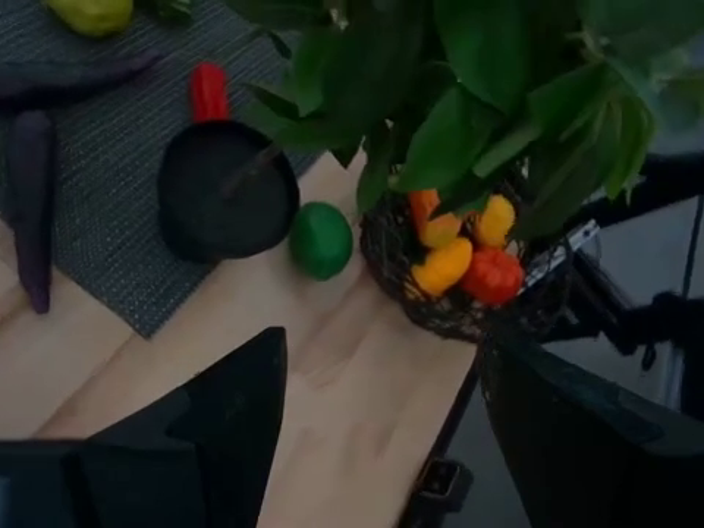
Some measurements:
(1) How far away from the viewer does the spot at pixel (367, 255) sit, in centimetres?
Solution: 57.6cm
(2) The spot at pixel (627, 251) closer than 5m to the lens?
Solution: Yes
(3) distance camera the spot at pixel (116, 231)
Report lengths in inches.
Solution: 16.7in
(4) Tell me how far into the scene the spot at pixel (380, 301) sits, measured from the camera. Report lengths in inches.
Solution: 22.6in
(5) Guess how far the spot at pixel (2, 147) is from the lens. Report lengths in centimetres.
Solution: 39.0cm
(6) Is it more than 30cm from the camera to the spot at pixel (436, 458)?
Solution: Yes
